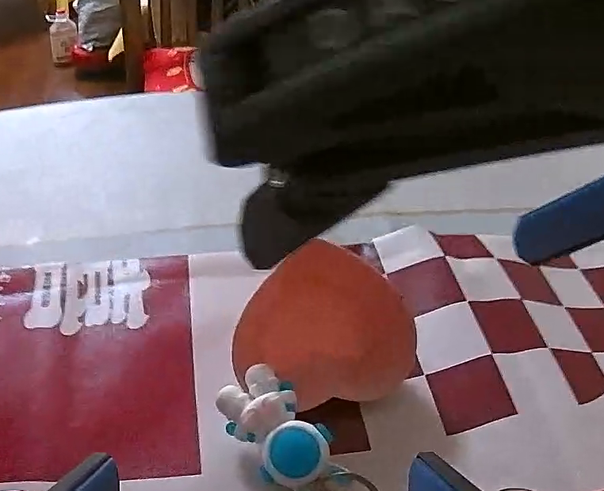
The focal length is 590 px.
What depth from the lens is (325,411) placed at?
0.236 meters

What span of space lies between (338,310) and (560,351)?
11.9cm

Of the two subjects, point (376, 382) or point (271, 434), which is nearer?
point (271, 434)

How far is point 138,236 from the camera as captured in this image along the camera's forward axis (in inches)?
12.52

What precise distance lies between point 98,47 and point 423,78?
242.2 centimetres

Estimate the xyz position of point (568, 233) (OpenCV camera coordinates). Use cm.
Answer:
(8.3, -0.6, 17.2)

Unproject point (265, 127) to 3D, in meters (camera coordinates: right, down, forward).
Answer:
(-0.005, -0.017, 0.084)

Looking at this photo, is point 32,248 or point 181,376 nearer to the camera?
point 181,376

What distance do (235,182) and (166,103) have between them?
5.04 inches

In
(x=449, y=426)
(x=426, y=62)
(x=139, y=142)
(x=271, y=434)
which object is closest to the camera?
(x=426, y=62)

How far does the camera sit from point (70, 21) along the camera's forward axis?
234.6cm

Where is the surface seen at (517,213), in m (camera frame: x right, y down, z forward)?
(0.141, -0.023, 0.371)

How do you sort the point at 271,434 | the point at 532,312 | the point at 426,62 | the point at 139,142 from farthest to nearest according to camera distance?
the point at 139,142, the point at 532,312, the point at 271,434, the point at 426,62

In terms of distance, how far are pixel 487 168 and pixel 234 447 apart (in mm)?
286

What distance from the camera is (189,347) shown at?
256 millimetres

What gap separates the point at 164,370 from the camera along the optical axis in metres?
0.245

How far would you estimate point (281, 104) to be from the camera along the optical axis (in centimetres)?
8.1

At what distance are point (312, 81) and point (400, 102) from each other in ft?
0.042

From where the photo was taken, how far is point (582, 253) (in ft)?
1.115

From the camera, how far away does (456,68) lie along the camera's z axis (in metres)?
0.076

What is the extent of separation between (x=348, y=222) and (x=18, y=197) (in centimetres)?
20.2

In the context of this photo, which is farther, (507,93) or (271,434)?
(271,434)

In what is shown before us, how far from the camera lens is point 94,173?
365mm
